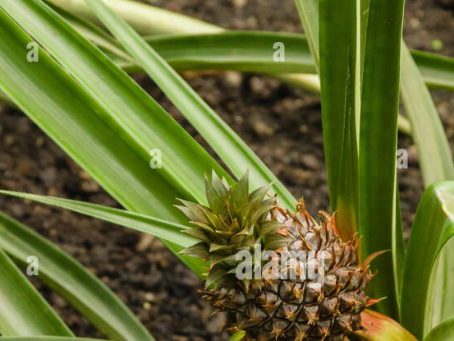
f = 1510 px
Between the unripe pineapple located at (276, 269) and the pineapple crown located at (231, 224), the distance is 4.5 centimeters.
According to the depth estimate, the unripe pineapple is 104.3 centimeters from the camera.
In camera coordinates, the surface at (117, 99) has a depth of 118.8 centimeters.
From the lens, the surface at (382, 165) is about 113.8 centimeters away.
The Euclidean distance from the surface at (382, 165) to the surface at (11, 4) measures 31.1 centimeters.
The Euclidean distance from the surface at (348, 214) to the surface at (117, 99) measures 20.5 centimeters.
